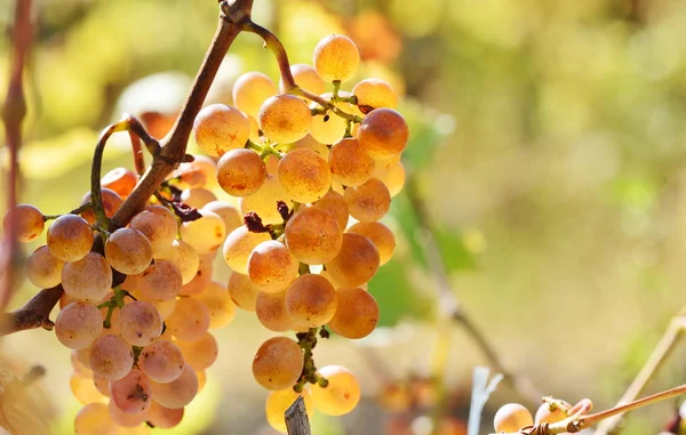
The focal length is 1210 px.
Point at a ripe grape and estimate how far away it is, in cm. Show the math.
Position in the image: (313, 235)
Edges: (290, 218), (336, 254)
Apparent size = √((336 - 290)² + (254 - 218)²) = 58 px
Physical size ≈ 1.4 cm
Distance from the camera = focal length · physical size / apparent size = 1210 · 1.4 / 58 = 29.2 cm
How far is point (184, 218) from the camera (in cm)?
32.2
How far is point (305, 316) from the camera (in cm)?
30.4
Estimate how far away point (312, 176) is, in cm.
30.4
